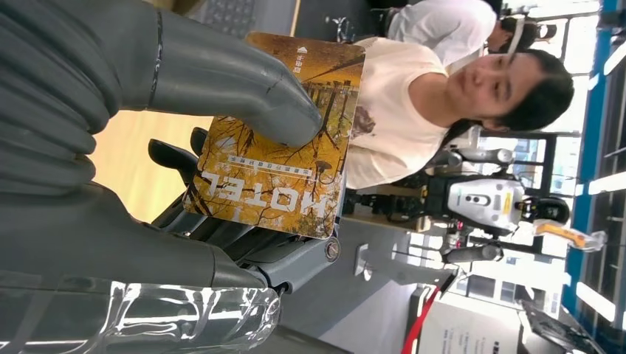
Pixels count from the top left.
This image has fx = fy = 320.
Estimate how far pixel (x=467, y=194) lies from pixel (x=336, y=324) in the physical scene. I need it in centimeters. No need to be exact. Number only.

215

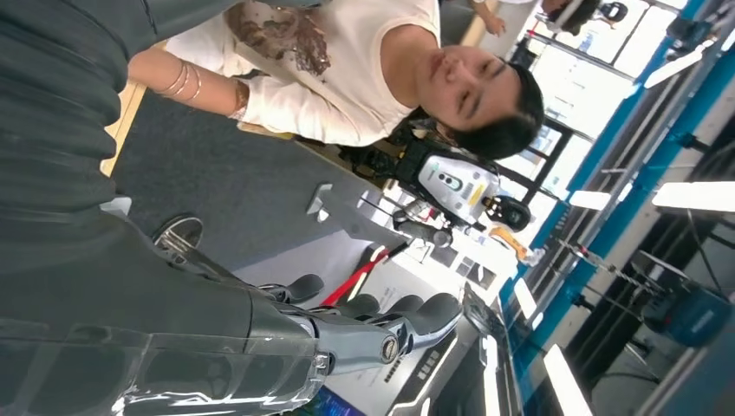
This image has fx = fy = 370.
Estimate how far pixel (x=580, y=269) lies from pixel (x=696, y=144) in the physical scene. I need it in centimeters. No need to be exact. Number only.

163

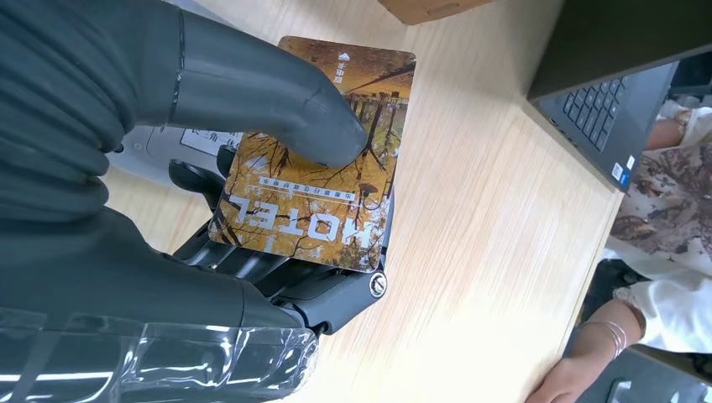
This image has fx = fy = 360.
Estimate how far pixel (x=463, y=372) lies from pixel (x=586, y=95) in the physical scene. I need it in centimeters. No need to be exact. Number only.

31

